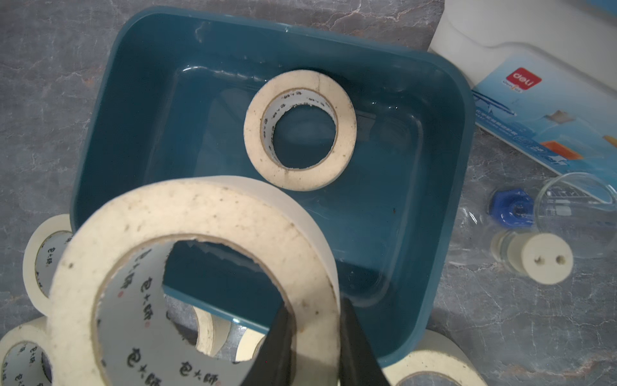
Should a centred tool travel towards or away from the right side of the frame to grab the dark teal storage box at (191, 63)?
away from
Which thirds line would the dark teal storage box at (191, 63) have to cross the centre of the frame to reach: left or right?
right
